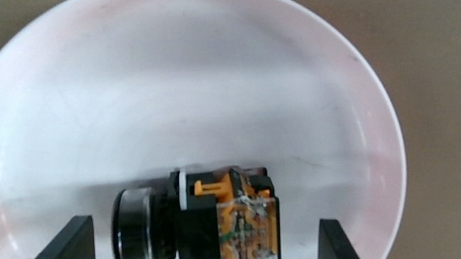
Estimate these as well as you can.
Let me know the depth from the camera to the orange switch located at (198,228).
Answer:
~0.147 m.
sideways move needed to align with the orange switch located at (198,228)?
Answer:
0.003 m left.
